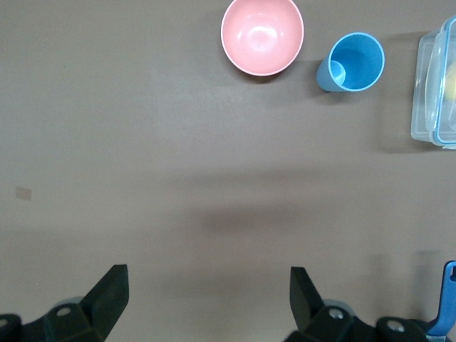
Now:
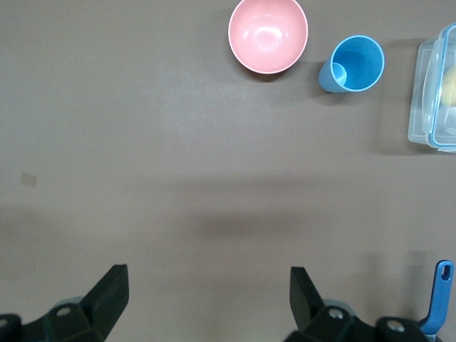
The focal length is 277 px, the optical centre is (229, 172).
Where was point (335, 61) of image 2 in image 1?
[333, 59]
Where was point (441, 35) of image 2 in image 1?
[443, 28]
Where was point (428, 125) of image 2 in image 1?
[432, 122]
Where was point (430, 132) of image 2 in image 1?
[434, 130]
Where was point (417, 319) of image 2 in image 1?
[427, 320]
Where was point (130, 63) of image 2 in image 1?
[121, 69]
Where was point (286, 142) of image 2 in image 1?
[286, 144]
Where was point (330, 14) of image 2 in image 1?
[327, 10]
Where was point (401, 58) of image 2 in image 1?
[401, 53]
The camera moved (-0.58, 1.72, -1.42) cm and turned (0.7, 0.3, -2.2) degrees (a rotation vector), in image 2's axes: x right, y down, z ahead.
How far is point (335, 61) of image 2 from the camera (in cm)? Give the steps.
In image 1: (333, 59)
Lens distortion: small
With the camera's turn undone = (333, 59) rotated by (-0.7, -0.3, 2.2) degrees = (335, 67)
Parallax in y = 67 - 61 = 6 px, too small to triangulate
Depth by eye ≈ 51.3 cm
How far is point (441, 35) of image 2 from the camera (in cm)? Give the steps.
In image 1: (443, 28)
Lens distortion: small
With the camera's turn undone = (443, 28) rotated by (-0.7, -0.3, 2.2) degrees = (445, 41)
Parallax in y = 41 - 35 = 6 px, too small to triangulate
Depth by eye ≈ 45.0 cm
